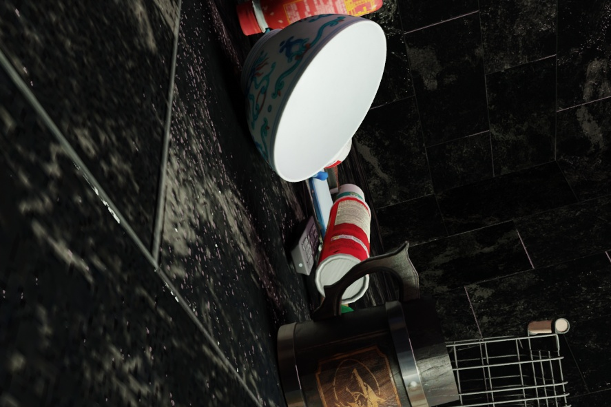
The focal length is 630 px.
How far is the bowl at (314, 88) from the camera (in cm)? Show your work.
Edge pixels: (313, 15), (312, 176)
Actual size parallel to the image plane ≈ 13.4 cm
Apparent size = √((313 − 312)² + (176 − 15)²) = 161 px
Depth = focal length × actual size / apparent size = 630 × 13.4 / 161 = 52.4 cm
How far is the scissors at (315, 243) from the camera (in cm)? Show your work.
Edge pixels: (312, 186), (312, 309)
Actual size parallel to the image plane ≈ 13.7 cm
Apparent size = 309 − 186 = 123 px
Depth = focal length × actual size / apparent size = 630 × 13.7 / 123 = 70.2 cm
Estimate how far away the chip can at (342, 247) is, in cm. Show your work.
Edge pixels: (346, 191), (342, 303)
Actual size parallel to the image plane ≈ 12.1 cm
Apparent size = √((346 − 342)² + (303 − 191)²) = 112 px
Depth = focal length × actual size / apparent size = 630 × 12.1 / 112 = 68.1 cm
